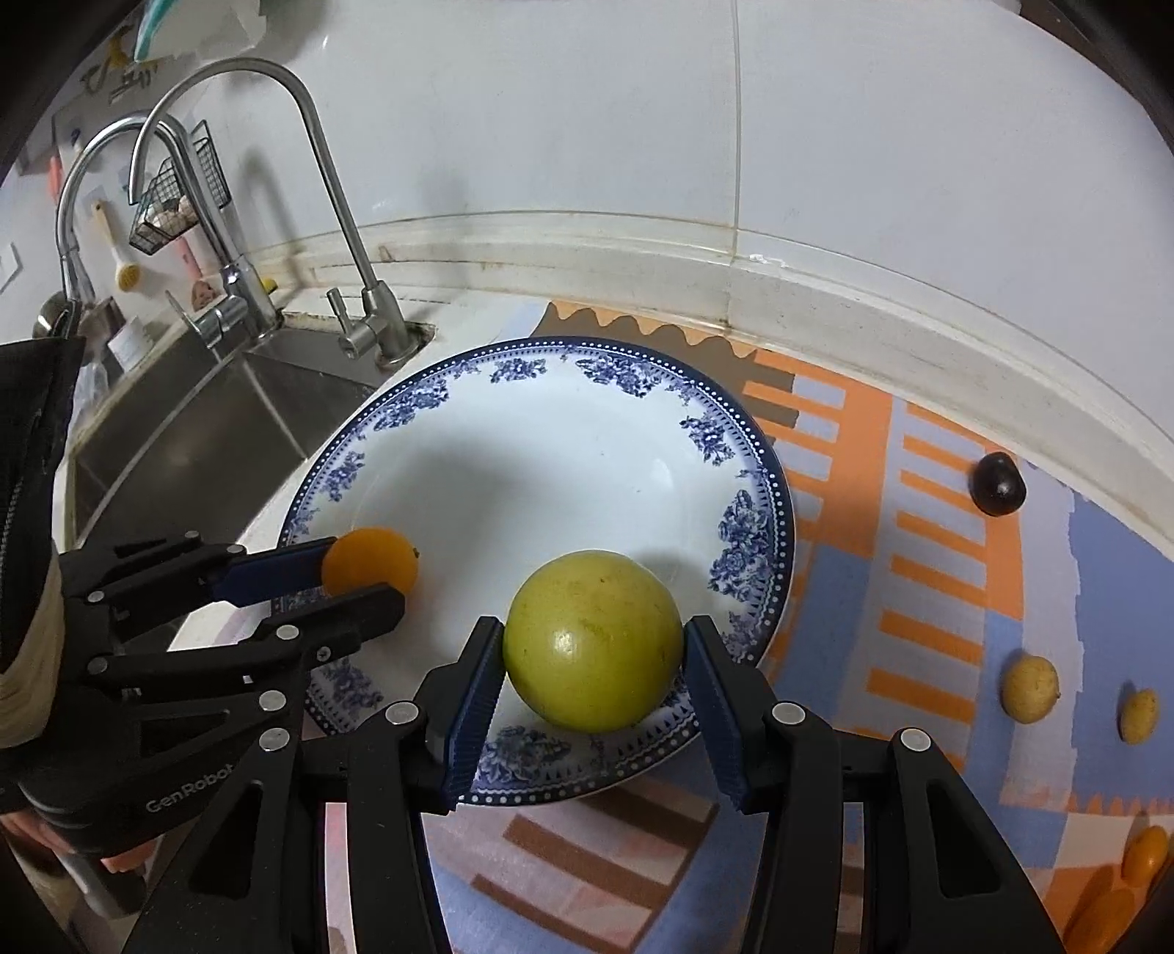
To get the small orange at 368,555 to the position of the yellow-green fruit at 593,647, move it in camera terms 8 cm right, 1 cm down and 5 cm back.
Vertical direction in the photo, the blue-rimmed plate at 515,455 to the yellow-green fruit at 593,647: down.
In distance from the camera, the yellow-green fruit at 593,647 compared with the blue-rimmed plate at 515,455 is closer.
